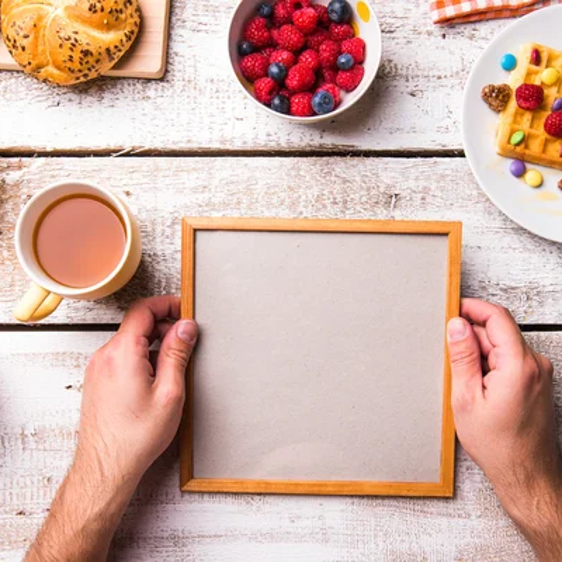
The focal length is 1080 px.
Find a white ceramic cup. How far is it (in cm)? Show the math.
Location: (41, 280)
Opposite edges: (16, 318), (117, 195)
Size in the image = √((117 − 16)² + (318 − 195)²) = 159 px
Actual size ≈ 11.8 cm
Distance from the camera = focal length × actual size ÷ size in the image = 1080 × 11.8 ÷ 159 = 80.2 cm
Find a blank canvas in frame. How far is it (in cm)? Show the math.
Location: (319, 357)
Opposite edges: (314, 492), (325, 222)
Size in the image = √((325 − 314)² + (492 − 222)²) = 270 px
Actual size ≈ 20.9 cm
Distance from the camera = focal length × actual size ÷ size in the image = 1080 × 20.9 ÷ 270 = 83.6 cm
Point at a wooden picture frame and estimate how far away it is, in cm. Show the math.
Location: (323, 482)
Opposite edges: (309, 221), (329, 493)
Size in the image = √((329 − 309)² + (493 − 221)²) = 273 px
Actual size ≈ 21.2 cm
Distance from the camera = focal length × actual size ÷ size in the image = 1080 × 21.2 ÷ 273 = 83.9 cm
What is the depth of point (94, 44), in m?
0.838
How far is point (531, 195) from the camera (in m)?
0.867
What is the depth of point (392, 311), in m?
0.835
